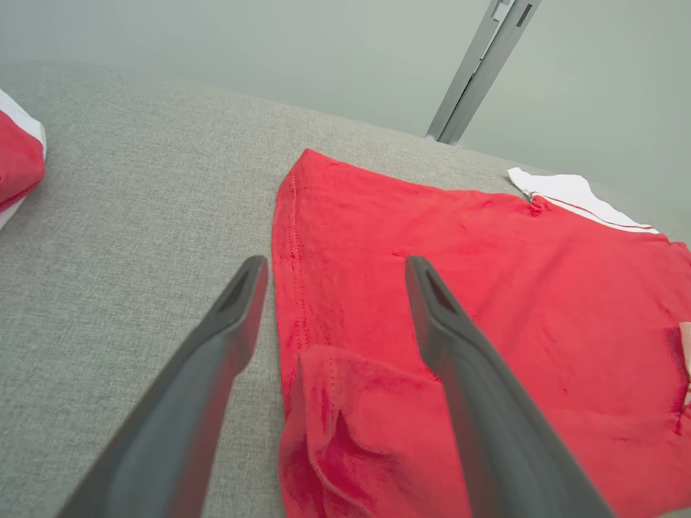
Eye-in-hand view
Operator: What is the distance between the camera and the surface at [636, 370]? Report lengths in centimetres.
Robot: It's 25.0cm away.
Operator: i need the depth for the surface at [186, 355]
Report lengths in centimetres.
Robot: Maybe 7.1cm.
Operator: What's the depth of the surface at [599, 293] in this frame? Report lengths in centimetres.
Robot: The camera is 29.2cm from the surface at [599, 293].
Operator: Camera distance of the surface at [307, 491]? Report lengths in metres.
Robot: The depth is 0.144m.
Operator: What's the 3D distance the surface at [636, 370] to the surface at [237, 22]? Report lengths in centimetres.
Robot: Straight line: 68.0cm.
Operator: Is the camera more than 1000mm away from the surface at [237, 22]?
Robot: No.
